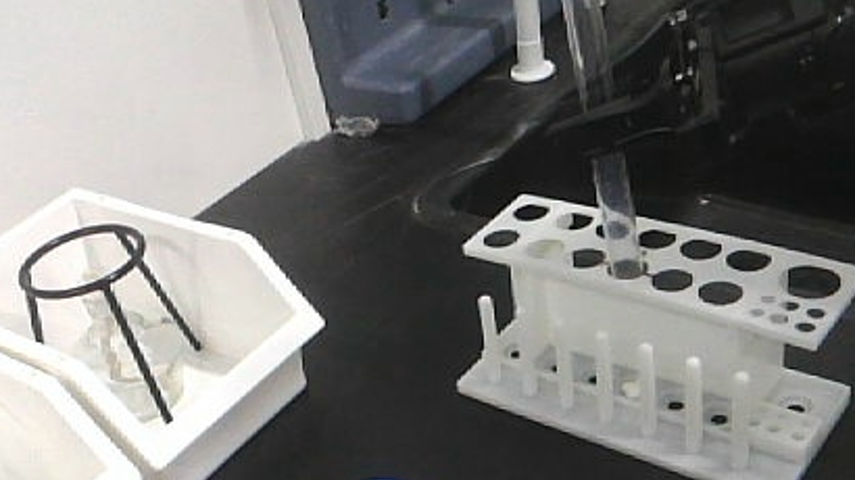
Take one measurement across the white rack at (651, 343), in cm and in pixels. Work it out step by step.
Actual size ≈ 13.7 cm
Opposite edges: (626, 450), (680, 225)
Apparent size = sqrt((680 - 626)^2 + (450 - 225)^2) = 231 px
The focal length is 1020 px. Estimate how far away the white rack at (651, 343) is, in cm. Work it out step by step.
Depth = focal length * actual size / apparent size = 1020 * 13.7 / 231 = 60.5 cm
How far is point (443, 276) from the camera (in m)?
0.795
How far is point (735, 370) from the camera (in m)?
0.566
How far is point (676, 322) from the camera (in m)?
0.572
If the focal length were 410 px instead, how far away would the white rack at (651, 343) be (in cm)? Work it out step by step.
Depth = focal length * actual size / apparent size = 410 * 13.7 / 231 = 24.3 cm
